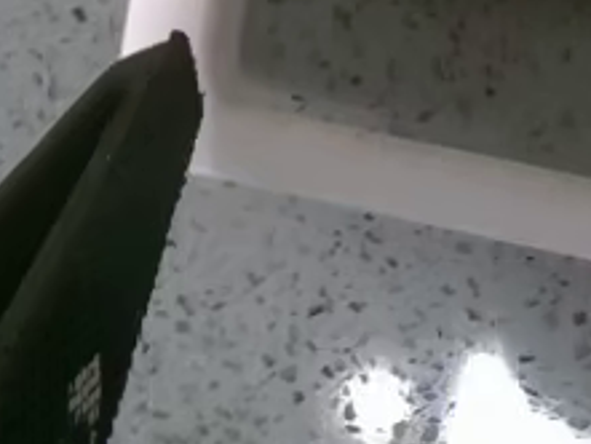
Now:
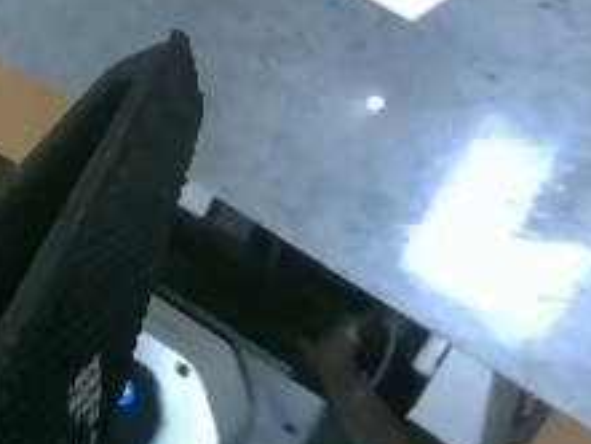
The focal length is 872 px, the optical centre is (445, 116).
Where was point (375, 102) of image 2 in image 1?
out of view
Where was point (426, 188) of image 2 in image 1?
out of view
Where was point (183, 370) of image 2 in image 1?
out of view
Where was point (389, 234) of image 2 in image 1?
out of view
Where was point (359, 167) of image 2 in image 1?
out of view
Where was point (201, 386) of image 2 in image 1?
out of view
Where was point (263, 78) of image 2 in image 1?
out of view
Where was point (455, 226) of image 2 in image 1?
out of view
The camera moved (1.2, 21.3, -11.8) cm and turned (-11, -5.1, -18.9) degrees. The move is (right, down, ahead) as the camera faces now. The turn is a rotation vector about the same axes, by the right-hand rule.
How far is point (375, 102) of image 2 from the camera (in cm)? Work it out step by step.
Match in image 1: out of view, so can't triangulate
Estimated depth ≈ 35.1 cm
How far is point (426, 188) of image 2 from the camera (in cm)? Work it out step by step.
Match in image 1: out of view, so can't triangulate
Estimated depth ≈ 35.4 cm
